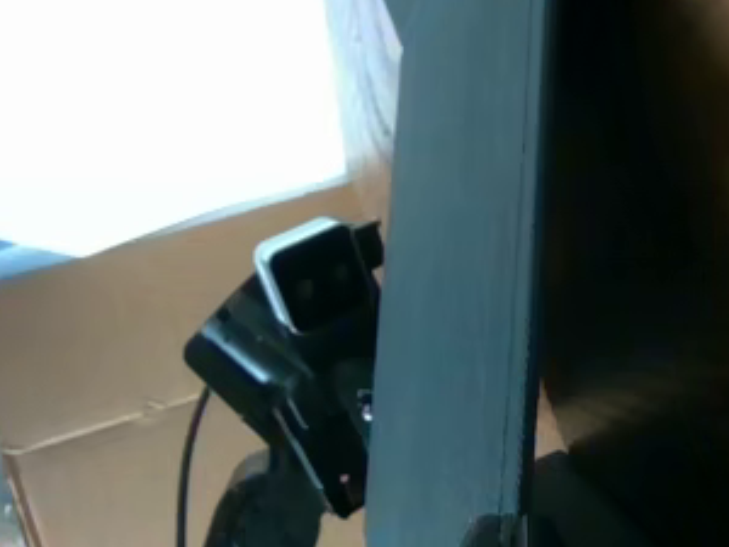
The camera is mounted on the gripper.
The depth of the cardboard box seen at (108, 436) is 106.1 cm.
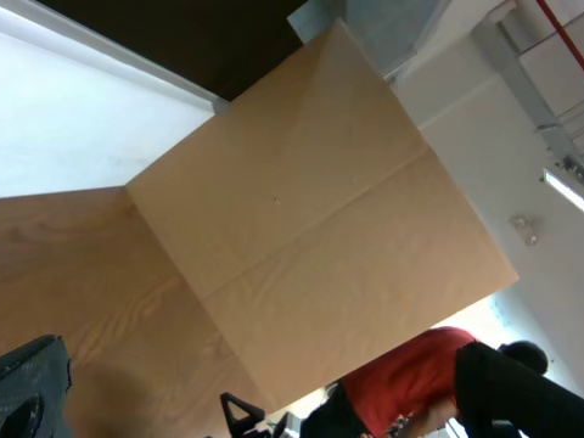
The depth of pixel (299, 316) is 114.5 cm.
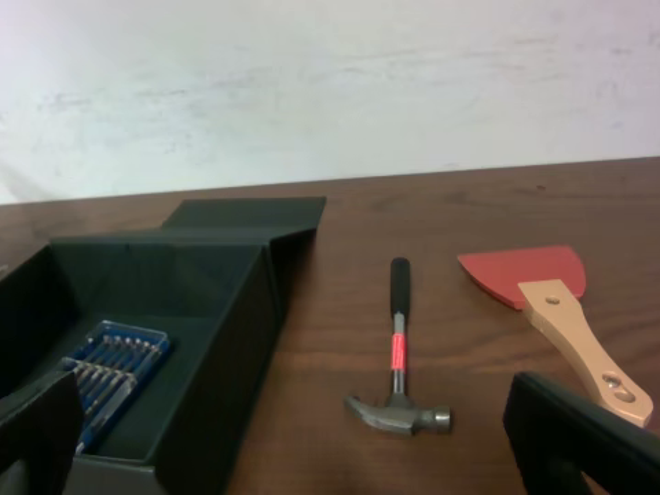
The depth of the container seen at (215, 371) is 23.9 cm.
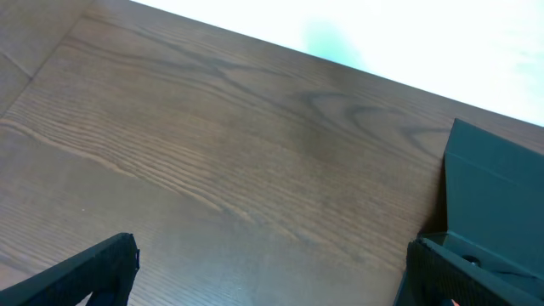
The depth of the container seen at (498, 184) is 46.9 cm.
